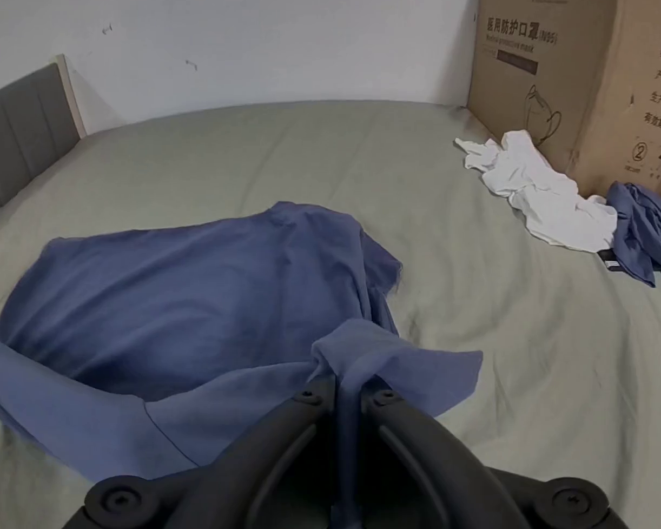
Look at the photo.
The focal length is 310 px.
### What's the camera's distance to the spot at (139, 331)? Reply in plain English.
Looking through the camera, the spot at (139, 331) is about 0.278m away.

### From the spot at (324, 178), how far is the spot at (442, 270)? Reply in plain English.
The estimated distance from the spot at (442, 270) to the spot at (324, 178) is 0.259m.

### At what distance from the camera does the spot at (442, 270) appear? Reply in plain English.
The range from the camera to the spot at (442, 270) is 0.339m.

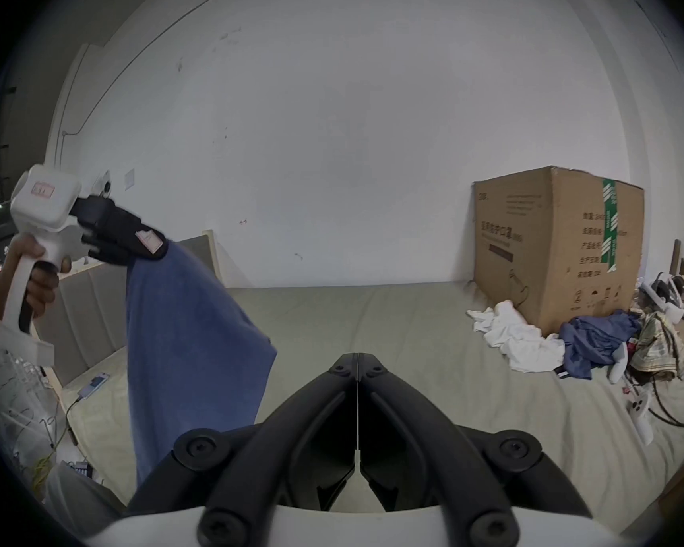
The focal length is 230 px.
### What's the camera's distance to the spot at (523, 266)? Reply in plain English.
Looking through the camera, the spot at (523, 266) is about 0.551m away.

### From the spot at (360, 70), how far is the spot at (523, 266)? Reply in plain English.
The estimated distance from the spot at (523, 266) to the spot at (360, 70) is 1.183m.

### At what distance from the camera does the spot at (460, 198) appear? Reply in plain English.
The range from the camera to the spot at (460, 198) is 0.964m.

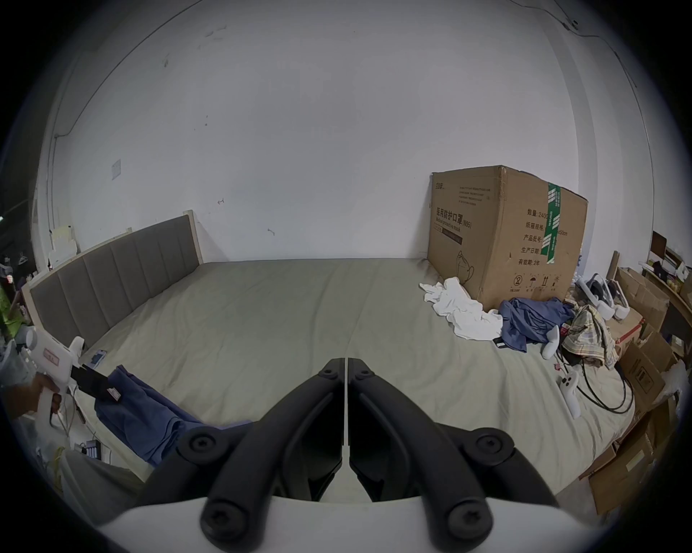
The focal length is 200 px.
### What's the camera's distance to the spot at (362, 276)? Reply in plain English.
Looking through the camera, the spot at (362, 276) is about 0.934m away.

### From the spot at (194, 157), how far is the spot at (229, 233)? Reply in plain English.
The estimated distance from the spot at (229, 233) to the spot at (194, 157) is 0.603m.

### At what distance from the camera does the spot at (229, 233) appear? Reply in plain English.
The range from the camera to the spot at (229, 233) is 1.168m.

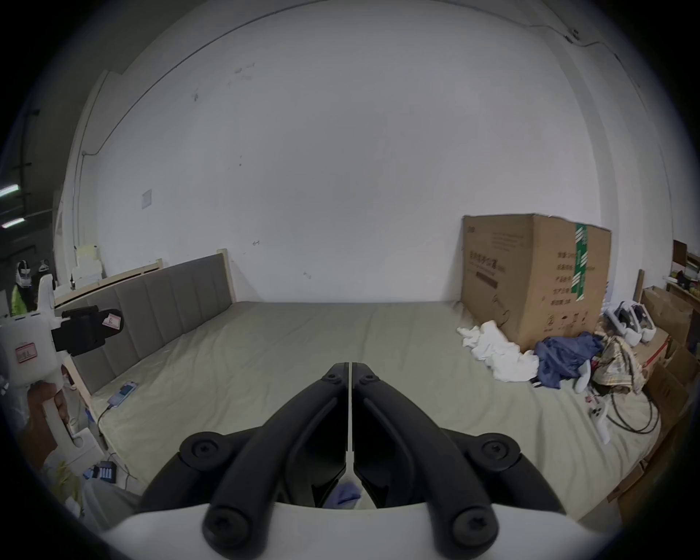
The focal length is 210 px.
### What's the camera's distance to the spot at (216, 272)? Reply in plain English.
Looking through the camera, the spot at (216, 272) is about 1.166m away.

### From the spot at (389, 119), how far is the spot at (308, 147)? Reply in plain English.
The estimated distance from the spot at (308, 147) to the spot at (389, 119) is 0.494m.

### At what distance from the camera does the spot at (308, 147) appear? Reply in plain English.
The range from the camera to the spot at (308, 147) is 1.042m.

